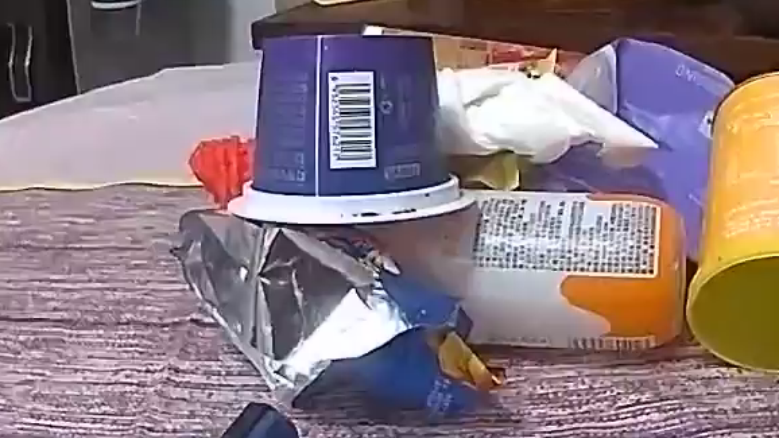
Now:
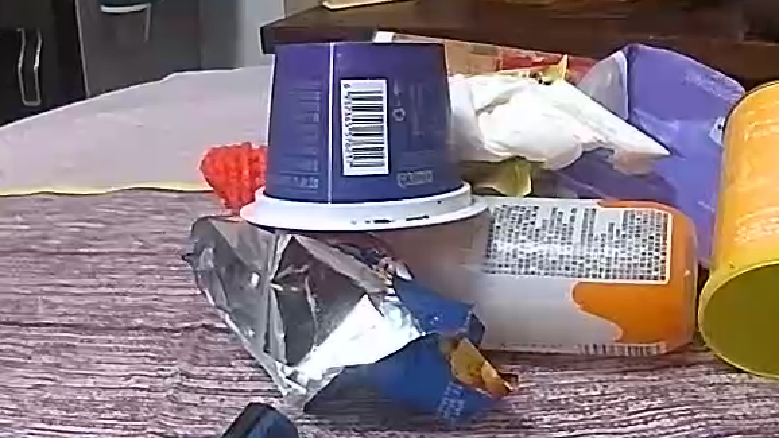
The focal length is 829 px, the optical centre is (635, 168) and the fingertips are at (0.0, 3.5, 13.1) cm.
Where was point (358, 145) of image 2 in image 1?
[346, 138]
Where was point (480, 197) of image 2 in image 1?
[468, 190]
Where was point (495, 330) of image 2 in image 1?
[483, 324]
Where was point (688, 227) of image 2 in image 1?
[676, 220]
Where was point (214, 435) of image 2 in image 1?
[208, 432]
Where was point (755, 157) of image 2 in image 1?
[744, 150]
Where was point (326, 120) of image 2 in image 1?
[314, 114]
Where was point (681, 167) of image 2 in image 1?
[670, 161]
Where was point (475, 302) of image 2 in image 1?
[462, 296]
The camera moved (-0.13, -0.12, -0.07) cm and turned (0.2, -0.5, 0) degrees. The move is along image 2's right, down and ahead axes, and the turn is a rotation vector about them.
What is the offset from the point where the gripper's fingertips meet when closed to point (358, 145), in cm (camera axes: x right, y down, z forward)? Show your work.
In image 1: (346, 138)
Lens distortion: small
With the camera's turn undone = (346, 138) rotated by (-0.2, 0.5, 0) degrees = (354, 141)
Parallax in x = 354 − 358 = -4 px, too small to triangulate
Depth ≈ 26.0 cm
Right of the camera ≈ -9.0 cm
Down from the camera ≈ -0.8 cm
From the fingertips = (right, down, depth) − fingertips = (-9.0, -0.8, 26.0) − (0.0, 3.5, 13.1) = (-9.0, -4.3, 12.9) cm
If I closed now, would that point be between the fingertips? no
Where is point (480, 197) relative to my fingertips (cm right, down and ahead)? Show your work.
In image 1: (468, 190)
Lens distortion: small
With the camera's turn undone = (468, 190) rotated by (-0.2, 0.5, 0) degrees = (475, 193)
Parallax in x = 475 − 480 = -5 px, too small to triangulate
Depth ≈ 32.4 cm
Right of the camera = (x − centre x) × depth ÷ focal length = (480 − 635) × 32.4 ÷ 829 = -6.1 cm
Down from the camera = (y − centre y) × depth ÷ focal length = (197 − 168) × 32.4 ÷ 829 = 1.1 cm
From the fingertips = (right, down, depth) − fingertips = (-6.1, 1.1, 32.4) − (0.0, 3.5, 13.1) = (-6.1, -2.4, 19.3) cm
If I closed now, would that point be between the fingertips? no
